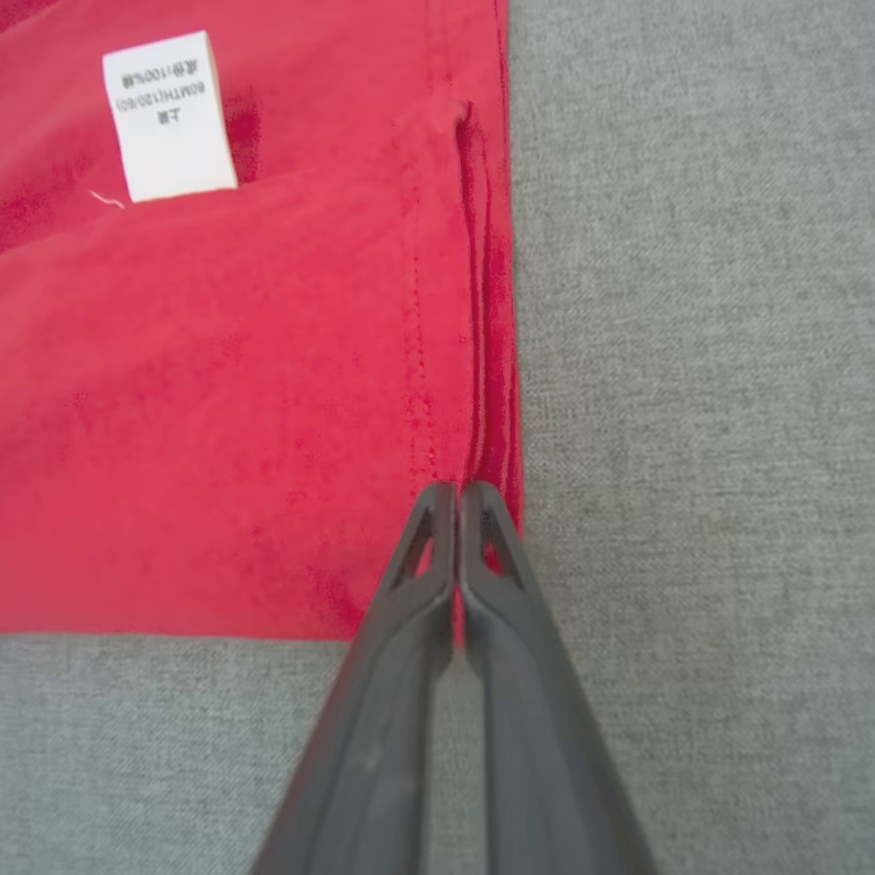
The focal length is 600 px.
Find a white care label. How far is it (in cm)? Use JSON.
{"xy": [162, 77], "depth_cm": 13.1}
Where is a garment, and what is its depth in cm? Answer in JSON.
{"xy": [91, 411], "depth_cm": 12.2}
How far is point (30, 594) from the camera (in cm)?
11.9
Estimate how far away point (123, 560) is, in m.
0.117
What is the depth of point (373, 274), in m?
0.123
